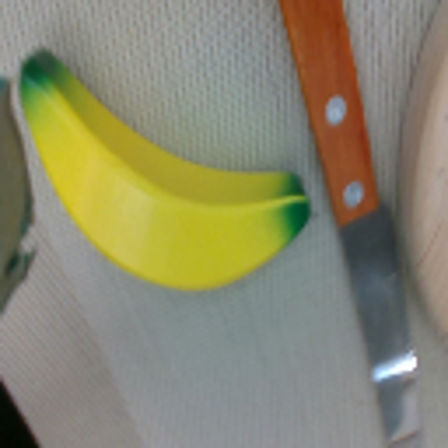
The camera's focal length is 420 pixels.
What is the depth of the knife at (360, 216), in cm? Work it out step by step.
Real span: about 1.8 cm
Edges: (337, 222), (388, 210)
Apparent span = sqrt((388 - 337)^2 + (222 - 210)^2) = 52 px
Depth = focal length * real span / apparent span = 420 * 1.8 / 52 = 14.5 cm
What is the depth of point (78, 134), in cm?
11.6
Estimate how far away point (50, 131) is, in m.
0.12
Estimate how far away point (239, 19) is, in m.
0.13
